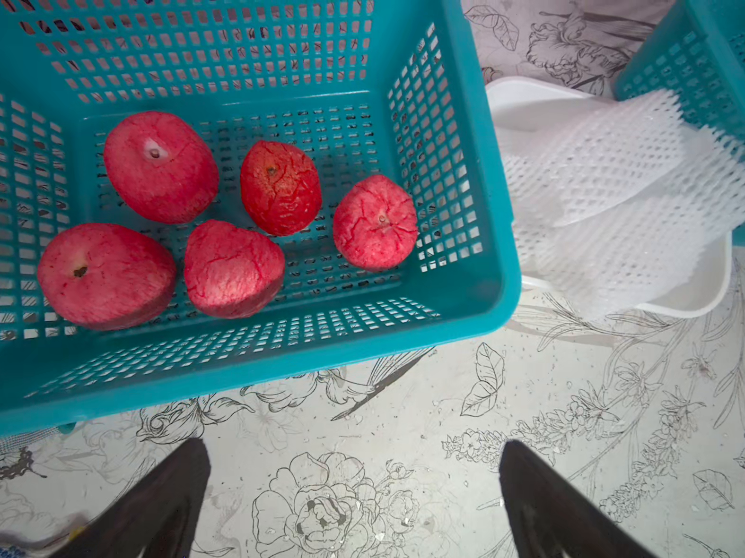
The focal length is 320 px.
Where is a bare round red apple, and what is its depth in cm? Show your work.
Location: (158, 158)
Edges: (123, 199), (198, 135)
Size in the image = √((198 − 123)² + (199 − 135)²) = 99 px
Physical size ≈ 6.6 cm
Distance = focal length × physical size ÷ size in the image = 320 × 6.6 ÷ 99 = 21.3 cm
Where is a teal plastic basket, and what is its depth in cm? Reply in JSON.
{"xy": [354, 81], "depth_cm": 30.3}
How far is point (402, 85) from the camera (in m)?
0.278
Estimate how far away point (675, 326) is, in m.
0.327
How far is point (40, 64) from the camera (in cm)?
23.4
